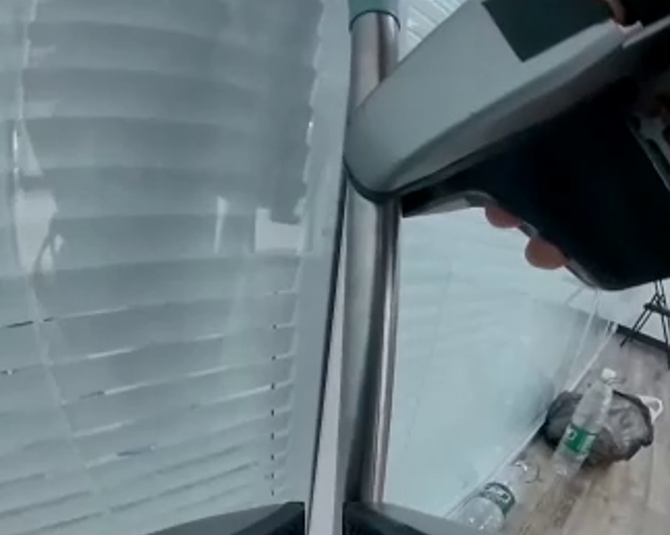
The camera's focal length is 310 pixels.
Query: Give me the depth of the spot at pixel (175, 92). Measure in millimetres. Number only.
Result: 154
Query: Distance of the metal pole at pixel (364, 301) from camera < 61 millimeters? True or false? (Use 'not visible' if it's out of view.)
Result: False
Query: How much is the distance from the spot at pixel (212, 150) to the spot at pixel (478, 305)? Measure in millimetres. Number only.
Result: 355
